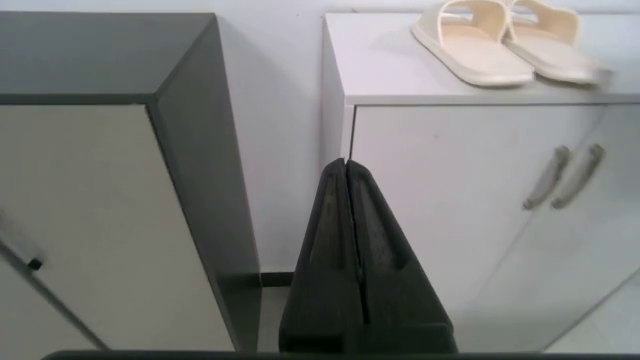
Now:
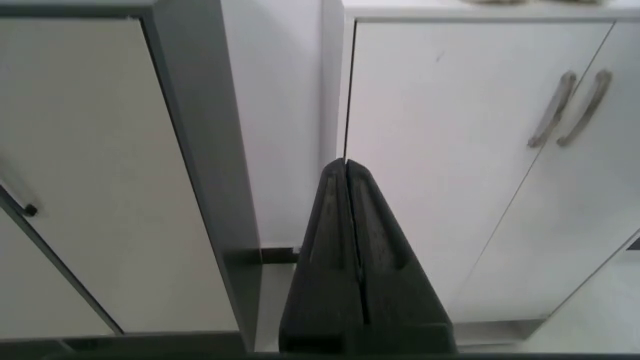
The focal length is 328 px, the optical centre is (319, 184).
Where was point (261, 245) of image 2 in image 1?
[261, 270]
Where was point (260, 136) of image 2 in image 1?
[259, 161]
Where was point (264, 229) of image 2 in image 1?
[264, 255]
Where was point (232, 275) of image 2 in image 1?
[231, 307]
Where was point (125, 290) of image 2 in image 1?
[120, 325]
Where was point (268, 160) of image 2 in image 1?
[267, 184]
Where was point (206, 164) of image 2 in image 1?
[203, 199]
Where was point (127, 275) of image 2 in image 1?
[122, 310]
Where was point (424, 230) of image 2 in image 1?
[429, 262]
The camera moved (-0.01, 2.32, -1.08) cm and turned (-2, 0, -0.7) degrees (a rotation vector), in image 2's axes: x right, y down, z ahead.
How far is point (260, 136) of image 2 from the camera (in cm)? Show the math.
Match in image 1: (259, 161)
Lens distortion: small
Without the rotation = (259, 161) rotated by (2, 0, 0.7) degrees = (259, 149)
Shift in y = 149 − 136 = 13 px
Pixels from centre = 149 − 184 = -35 px
Depth = (focal length × move down − pixels from centre × move ahead) / shift = (328 × 2.32 − (-35) × (-1.08)) / 13 = (760.96 − 37.8) / 13 = 723.16 / 13 = 55.6 cm
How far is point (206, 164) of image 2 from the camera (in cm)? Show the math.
Match in image 1: (203, 199)
Lens distortion: small
Without the rotation = (203, 199) rotated by (2, 0, 0.7) degrees = (203, 186)
Shift in y = 186 − 164 = 22 px
Pixels from centre = 186 − 184 = 2 px
Depth = (focal length × move down − pixels from centre × move ahead) / shift = (328 × 2.32 − 2 × (-1.08)) / 22 = (760.96 − (-2.16)) / 22 = 763.12 / 22 = 34.7 cm
